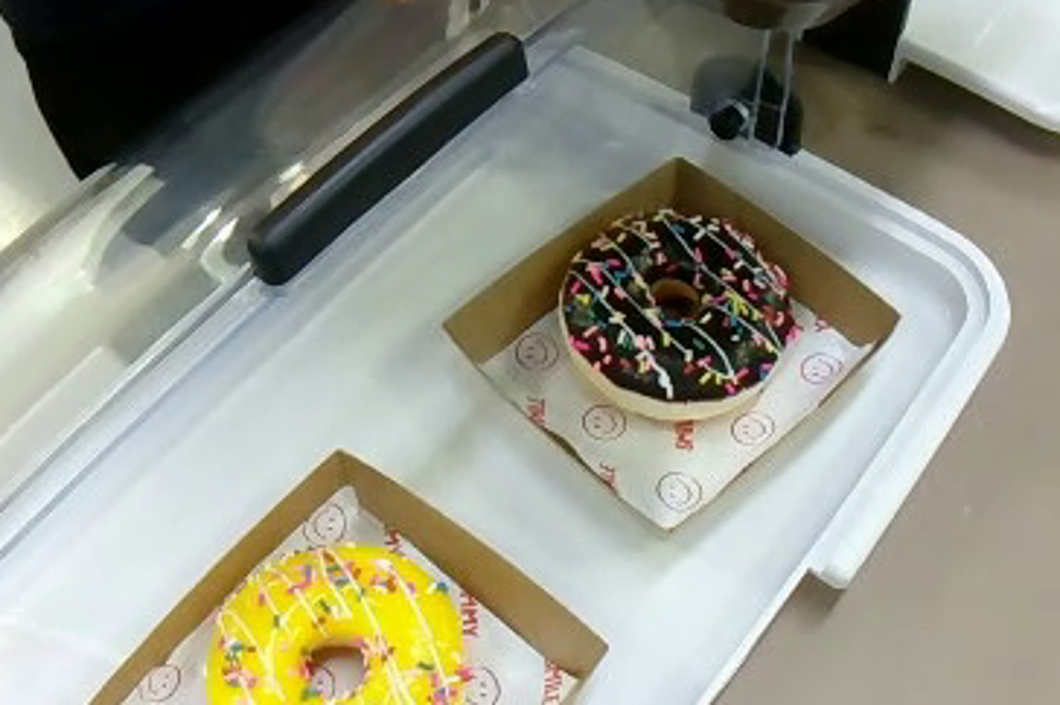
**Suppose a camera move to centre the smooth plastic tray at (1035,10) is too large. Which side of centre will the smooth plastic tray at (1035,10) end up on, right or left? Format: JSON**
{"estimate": "left"}

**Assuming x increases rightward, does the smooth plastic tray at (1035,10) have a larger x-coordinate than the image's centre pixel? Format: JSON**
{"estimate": "yes"}

